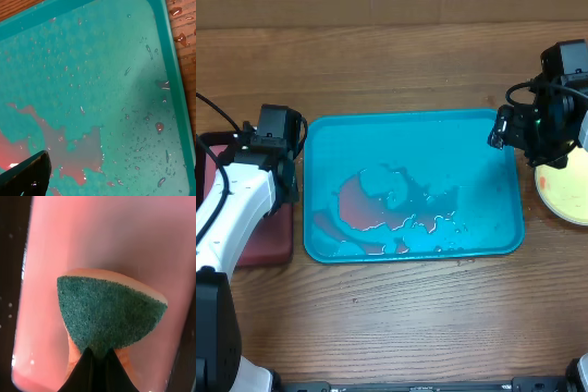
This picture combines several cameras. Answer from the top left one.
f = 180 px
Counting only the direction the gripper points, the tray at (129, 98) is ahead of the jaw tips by 0.12 meters.
